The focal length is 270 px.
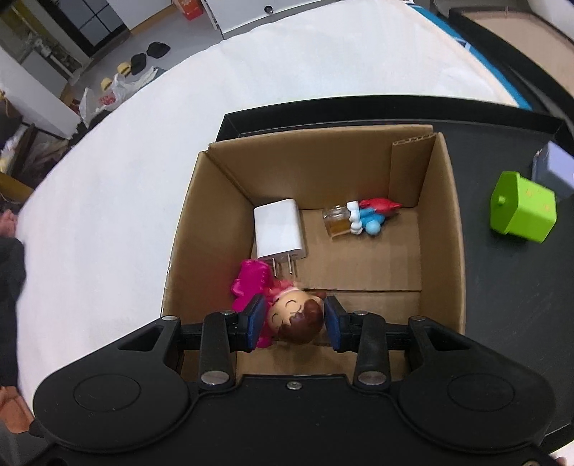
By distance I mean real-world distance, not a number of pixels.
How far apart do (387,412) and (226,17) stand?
55.75 inches

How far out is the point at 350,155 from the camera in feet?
0.491

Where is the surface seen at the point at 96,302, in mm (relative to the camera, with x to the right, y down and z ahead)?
(-247, 81, 259)

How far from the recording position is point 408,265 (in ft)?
0.593

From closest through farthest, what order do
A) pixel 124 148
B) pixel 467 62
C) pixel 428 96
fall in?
pixel 428 96
pixel 467 62
pixel 124 148

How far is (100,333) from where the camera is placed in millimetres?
246

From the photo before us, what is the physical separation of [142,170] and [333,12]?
0.376 metres

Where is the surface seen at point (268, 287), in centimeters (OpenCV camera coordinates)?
(-1.8, 3.4, 18.0)

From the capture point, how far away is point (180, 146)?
0.290 m

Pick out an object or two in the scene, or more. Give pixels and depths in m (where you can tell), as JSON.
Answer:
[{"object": "white charger", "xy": [278, 229], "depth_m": 0.195}, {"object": "small glass jar", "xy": [337, 222]}, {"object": "black tray", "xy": [509, 323], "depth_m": 0.157}, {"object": "green cube", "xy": [524, 212]}, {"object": "white table", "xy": [108, 215], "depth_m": 0.292}]

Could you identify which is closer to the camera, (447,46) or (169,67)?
(447,46)

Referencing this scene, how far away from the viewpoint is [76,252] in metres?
0.295

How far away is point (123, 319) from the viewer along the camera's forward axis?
0.790ft

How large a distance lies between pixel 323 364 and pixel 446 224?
0.400ft

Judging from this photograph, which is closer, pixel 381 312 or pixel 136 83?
pixel 381 312

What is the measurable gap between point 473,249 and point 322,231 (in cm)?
12.6

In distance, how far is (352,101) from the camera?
8.80 inches

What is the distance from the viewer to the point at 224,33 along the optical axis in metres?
0.983
